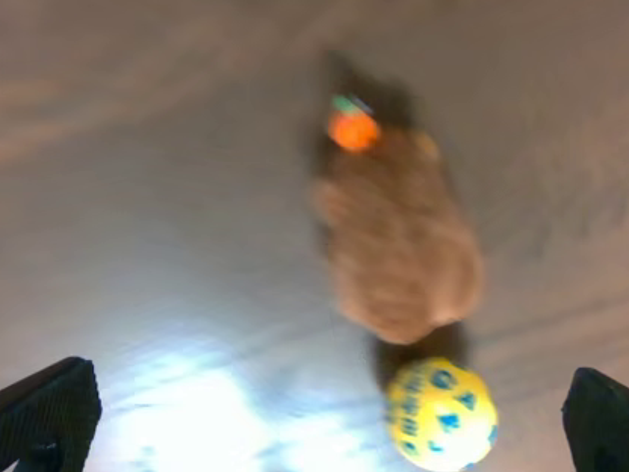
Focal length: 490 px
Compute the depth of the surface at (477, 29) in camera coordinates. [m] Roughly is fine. 0.30 m
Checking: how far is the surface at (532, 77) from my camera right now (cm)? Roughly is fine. 31 cm
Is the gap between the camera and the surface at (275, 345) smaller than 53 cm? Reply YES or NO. YES
